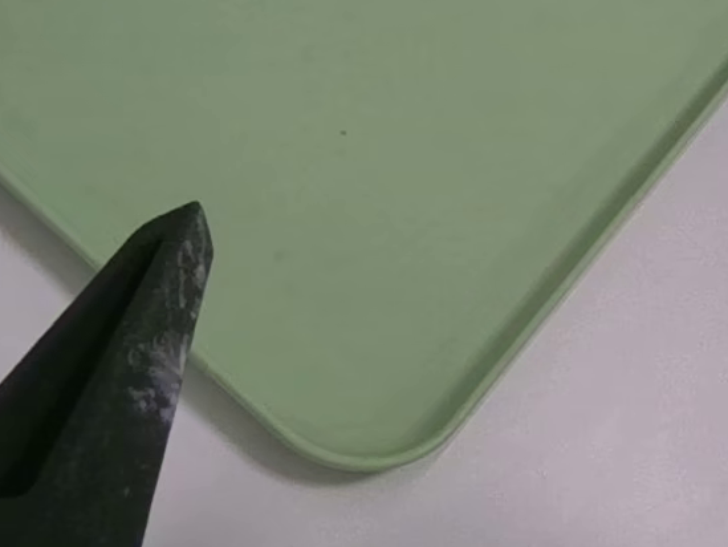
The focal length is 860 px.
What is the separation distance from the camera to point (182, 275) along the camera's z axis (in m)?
0.113

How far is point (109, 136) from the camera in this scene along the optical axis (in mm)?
262

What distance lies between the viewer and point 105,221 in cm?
25.2

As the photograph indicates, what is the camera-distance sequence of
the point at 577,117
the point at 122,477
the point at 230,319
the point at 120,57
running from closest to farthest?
the point at 122,477
the point at 230,319
the point at 120,57
the point at 577,117

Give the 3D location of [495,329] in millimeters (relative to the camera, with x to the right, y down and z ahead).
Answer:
(41, 17, 263)

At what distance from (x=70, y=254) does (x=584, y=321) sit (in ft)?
0.512

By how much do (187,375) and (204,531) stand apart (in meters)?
0.042

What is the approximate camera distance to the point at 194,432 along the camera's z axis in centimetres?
23.6

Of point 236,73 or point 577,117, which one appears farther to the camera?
point 577,117

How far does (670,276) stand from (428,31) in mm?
122

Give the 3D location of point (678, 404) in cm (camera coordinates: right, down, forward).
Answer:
(10.2, 4.2, 26.8)

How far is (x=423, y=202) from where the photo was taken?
0.276 m

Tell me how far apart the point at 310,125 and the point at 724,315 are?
0.509 ft

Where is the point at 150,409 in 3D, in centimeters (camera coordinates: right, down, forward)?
(-2.4, 1.6, 10.2)

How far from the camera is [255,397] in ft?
0.762

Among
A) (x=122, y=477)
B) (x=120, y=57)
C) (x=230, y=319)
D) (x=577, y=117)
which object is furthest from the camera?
(x=577, y=117)

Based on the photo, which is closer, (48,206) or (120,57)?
(48,206)

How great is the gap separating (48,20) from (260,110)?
6.9 centimetres

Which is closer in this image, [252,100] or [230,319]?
[230,319]

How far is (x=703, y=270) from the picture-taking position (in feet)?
0.956

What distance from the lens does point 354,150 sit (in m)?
0.278

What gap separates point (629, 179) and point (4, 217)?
20.0 centimetres

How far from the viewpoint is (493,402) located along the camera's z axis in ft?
0.841
